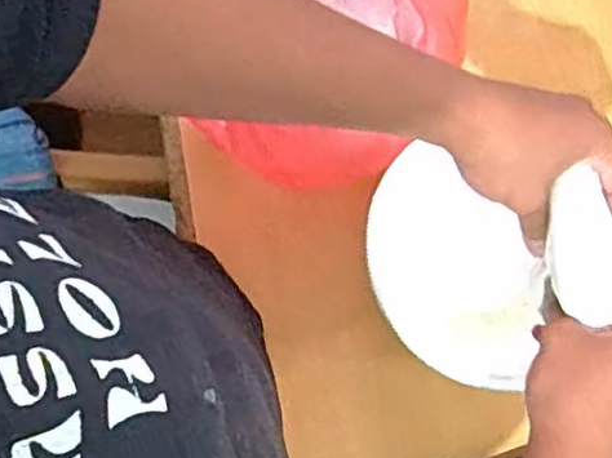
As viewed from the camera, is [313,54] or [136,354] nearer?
[136,354]

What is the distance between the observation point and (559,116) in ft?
1.48

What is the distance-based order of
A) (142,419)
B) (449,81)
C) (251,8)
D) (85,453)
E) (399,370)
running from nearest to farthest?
(85,453) < (142,419) < (251,8) < (449,81) < (399,370)

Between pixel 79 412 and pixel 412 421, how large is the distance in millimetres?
479

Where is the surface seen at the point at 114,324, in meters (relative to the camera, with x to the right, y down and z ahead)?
(-0.070, 0.035, 0.294)

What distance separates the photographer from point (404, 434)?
688 mm

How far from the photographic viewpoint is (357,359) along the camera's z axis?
715 mm

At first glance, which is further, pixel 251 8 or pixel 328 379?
pixel 328 379

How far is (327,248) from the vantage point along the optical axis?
73.0 centimetres

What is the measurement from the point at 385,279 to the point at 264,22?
0.28 metres

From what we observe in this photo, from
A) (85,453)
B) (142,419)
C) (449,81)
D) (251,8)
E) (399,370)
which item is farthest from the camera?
(399,370)

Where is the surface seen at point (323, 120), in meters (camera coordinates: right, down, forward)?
(0.009, -0.057, 0.417)

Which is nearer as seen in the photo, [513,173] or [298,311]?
[513,173]

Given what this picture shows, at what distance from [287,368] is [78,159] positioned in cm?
35.2

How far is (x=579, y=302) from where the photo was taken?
451mm

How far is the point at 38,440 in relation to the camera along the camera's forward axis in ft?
0.78

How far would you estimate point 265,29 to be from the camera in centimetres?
37.5

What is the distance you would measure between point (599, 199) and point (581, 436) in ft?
0.47

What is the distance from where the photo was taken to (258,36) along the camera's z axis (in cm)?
37.4

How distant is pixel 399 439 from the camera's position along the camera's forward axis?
27.06 inches

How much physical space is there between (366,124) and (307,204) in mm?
310

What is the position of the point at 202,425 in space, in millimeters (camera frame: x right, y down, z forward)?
(-41, 78, 317)

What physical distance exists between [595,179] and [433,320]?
0.19m
